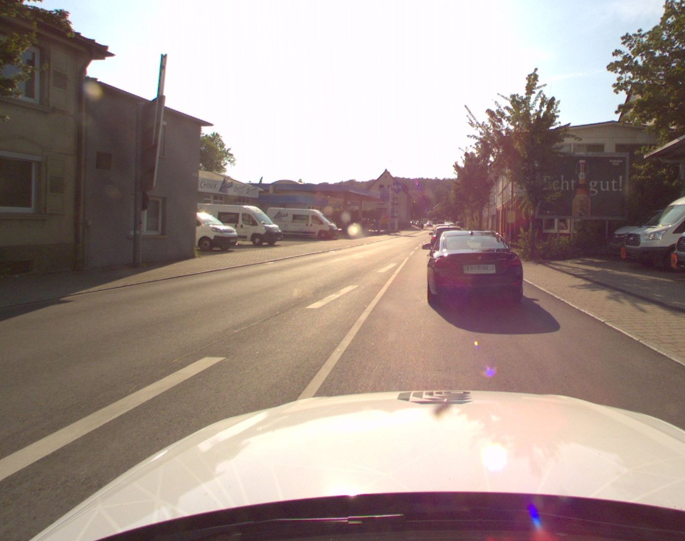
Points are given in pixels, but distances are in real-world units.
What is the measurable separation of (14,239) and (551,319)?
1332cm

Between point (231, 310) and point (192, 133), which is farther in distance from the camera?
point (192, 133)

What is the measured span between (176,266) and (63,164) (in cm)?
436

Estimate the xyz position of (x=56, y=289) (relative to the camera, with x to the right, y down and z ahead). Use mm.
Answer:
(-6209, 324, 11572)

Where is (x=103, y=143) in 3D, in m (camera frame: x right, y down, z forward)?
(-7.18, -3.98, 15.16)

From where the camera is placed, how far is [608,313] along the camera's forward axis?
6.58m

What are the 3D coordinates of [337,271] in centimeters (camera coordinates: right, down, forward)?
(-1, 1, 1489)

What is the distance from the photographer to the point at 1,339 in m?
7.08

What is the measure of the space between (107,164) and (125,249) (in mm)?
2778

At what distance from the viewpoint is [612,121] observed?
21.2 metres

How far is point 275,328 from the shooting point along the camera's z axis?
22.8 feet

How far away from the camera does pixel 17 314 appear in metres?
8.87

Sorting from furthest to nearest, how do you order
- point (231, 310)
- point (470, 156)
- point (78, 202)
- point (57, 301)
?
point (470, 156)
point (78, 202)
point (57, 301)
point (231, 310)

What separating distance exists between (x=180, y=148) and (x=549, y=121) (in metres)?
14.1

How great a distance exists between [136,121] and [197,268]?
501 centimetres

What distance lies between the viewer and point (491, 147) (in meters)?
17.1

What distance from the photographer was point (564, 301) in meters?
7.96

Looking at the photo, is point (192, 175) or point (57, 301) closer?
point (57, 301)

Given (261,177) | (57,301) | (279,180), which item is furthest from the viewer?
(261,177)

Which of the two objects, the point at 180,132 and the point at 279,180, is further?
the point at 279,180

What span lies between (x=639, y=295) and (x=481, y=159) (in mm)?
28100

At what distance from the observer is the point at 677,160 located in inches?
621

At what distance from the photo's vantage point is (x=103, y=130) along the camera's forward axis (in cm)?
1517
